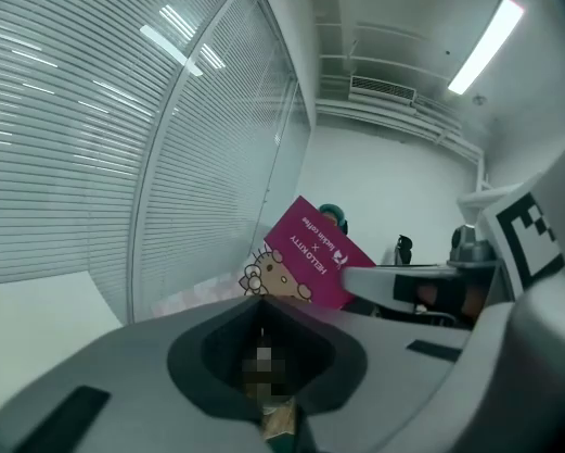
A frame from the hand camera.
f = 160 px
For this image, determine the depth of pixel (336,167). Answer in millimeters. 2393 millimeters.
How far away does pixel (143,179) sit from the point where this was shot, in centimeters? 42.3 centimeters.
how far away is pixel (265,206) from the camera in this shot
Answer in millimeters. 1538 millimeters.
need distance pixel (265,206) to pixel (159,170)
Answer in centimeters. 110.1 centimeters.
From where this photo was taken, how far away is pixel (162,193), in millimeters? 520 millimeters.
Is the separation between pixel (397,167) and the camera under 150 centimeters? No.
